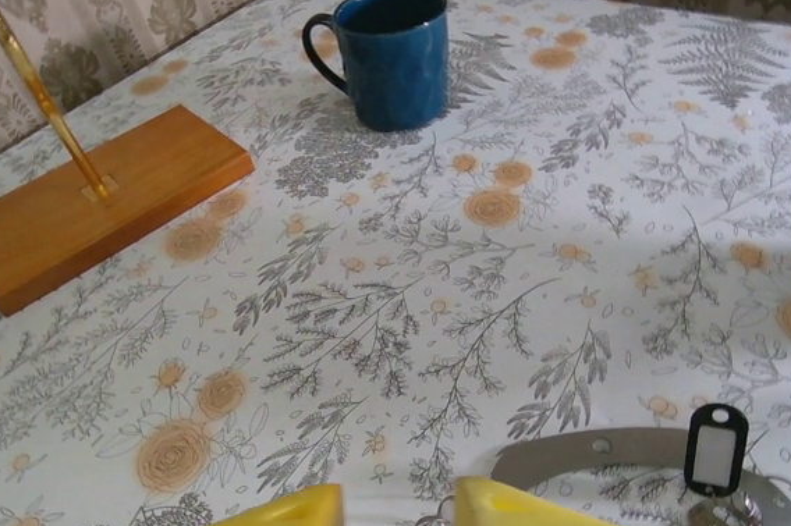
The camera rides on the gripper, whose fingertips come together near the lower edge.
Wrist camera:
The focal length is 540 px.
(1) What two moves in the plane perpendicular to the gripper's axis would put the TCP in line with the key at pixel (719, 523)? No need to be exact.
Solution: Shift 14 centimeters right and 12 centimeters down.
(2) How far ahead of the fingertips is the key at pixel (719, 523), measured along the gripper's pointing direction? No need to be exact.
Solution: It's 10 centimeters.
